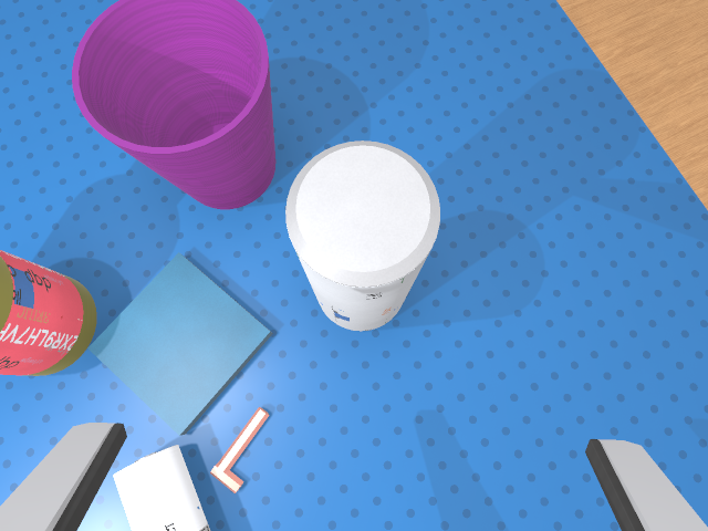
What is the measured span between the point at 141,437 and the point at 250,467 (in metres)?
0.06

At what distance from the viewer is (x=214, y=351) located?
0.28m

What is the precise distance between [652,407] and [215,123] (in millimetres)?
311

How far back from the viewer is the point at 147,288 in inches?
11.20

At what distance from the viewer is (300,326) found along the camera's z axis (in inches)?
11.34

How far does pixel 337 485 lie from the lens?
267 millimetres

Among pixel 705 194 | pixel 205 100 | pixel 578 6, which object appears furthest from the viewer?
pixel 578 6

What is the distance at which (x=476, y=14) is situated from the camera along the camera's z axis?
0.34 m

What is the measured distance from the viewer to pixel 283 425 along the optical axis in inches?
10.81

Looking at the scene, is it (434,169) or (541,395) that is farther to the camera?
(434,169)

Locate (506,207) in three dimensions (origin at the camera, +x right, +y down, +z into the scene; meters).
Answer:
(0.095, -0.036, 0.305)

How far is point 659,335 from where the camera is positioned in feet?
0.94

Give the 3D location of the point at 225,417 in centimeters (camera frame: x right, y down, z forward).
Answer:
(-7.3, 8.6, 27.6)

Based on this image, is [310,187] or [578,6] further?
[578,6]

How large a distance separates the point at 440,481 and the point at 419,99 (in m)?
0.23

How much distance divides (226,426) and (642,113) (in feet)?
4.73

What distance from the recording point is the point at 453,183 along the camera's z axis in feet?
1.02
